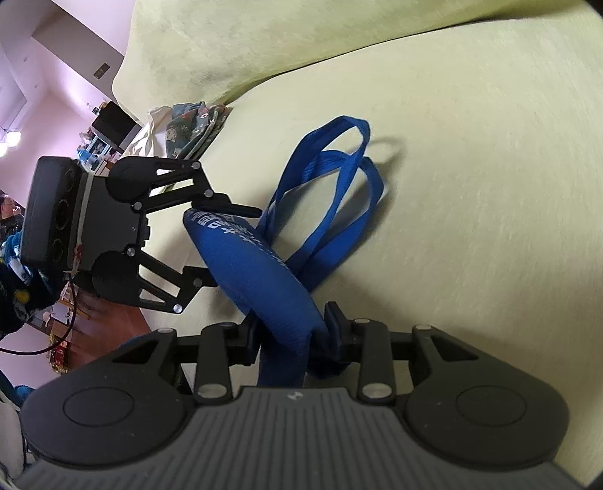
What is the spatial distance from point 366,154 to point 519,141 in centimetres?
15.2

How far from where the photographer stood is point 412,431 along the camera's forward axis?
44 millimetres

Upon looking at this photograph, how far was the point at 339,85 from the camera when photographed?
1.245 ft

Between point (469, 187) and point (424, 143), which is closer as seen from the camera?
point (469, 187)

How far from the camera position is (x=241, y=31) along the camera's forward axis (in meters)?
0.485

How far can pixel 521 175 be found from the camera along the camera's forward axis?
0.150 m

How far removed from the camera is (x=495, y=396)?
47 millimetres

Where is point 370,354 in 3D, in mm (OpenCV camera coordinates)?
(22, 30, 77)

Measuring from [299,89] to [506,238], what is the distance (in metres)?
0.460

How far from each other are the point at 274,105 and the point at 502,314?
1.708 feet

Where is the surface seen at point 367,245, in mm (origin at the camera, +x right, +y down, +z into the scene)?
(57, -5, 213)

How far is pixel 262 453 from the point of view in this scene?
0.132ft

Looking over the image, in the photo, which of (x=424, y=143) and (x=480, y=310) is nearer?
(x=480, y=310)

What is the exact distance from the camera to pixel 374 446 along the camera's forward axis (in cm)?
4.1

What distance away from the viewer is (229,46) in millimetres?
547

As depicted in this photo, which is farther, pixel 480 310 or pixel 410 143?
pixel 410 143

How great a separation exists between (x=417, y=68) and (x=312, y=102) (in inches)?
6.96

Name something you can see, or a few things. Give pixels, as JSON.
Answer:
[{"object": "bag", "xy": [259, 271]}]
